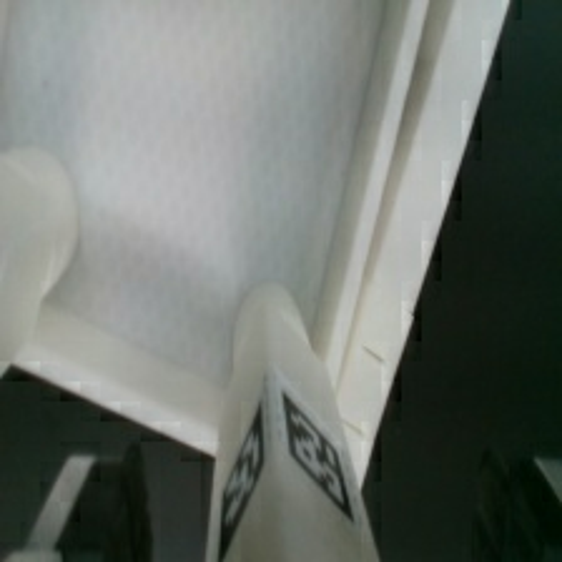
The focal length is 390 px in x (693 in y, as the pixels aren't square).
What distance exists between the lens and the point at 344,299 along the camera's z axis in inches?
6.41

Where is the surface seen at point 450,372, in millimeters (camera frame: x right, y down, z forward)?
(86, 28, 207)

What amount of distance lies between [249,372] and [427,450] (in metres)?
0.120

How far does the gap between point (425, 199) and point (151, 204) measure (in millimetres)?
114

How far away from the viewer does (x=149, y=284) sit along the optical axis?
174 millimetres

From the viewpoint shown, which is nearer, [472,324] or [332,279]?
[332,279]

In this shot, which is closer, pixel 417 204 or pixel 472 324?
pixel 417 204

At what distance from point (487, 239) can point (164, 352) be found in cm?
16.0

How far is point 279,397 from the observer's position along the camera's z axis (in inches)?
4.52

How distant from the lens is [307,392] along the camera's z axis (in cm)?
13.2

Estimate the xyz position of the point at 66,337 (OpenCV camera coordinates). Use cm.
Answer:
(-8.7, 1.4, 15.8)

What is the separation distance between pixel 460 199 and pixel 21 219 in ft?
0.592

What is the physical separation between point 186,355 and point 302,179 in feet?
0.227

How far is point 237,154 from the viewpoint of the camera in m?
0.171

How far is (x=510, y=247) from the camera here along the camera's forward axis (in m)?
0.200

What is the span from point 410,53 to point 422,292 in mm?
73

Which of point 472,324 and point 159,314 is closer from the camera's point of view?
point 159,314

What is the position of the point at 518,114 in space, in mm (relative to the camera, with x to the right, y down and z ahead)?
(111, -44, 190)

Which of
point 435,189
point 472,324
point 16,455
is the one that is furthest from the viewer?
point 472,324

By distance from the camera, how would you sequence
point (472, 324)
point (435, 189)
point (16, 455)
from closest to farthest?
1. point (435, 189)
2. point (16, 455)
3. point (472, 324)

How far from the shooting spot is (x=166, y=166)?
0.168 meters

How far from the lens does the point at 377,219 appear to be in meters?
0.161

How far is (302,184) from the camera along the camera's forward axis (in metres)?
0.177
